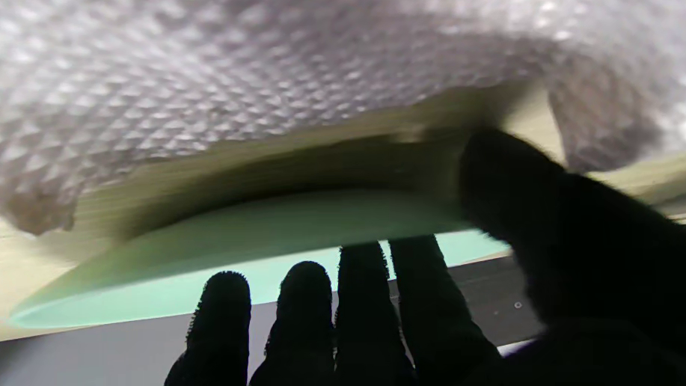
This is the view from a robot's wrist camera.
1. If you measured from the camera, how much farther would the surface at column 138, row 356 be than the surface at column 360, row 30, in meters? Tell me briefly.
Something like 0.422 metres.
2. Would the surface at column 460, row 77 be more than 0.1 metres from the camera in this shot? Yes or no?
No.
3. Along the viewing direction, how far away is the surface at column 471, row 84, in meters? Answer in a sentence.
I'd say 0.083 metres.
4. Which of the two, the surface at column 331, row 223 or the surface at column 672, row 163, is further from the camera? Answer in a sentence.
The surface at column 672, row 163, it's more distant.
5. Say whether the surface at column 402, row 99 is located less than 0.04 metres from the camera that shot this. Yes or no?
No.
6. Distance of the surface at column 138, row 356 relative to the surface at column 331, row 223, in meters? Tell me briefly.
About 0.490 metres, straight-line.
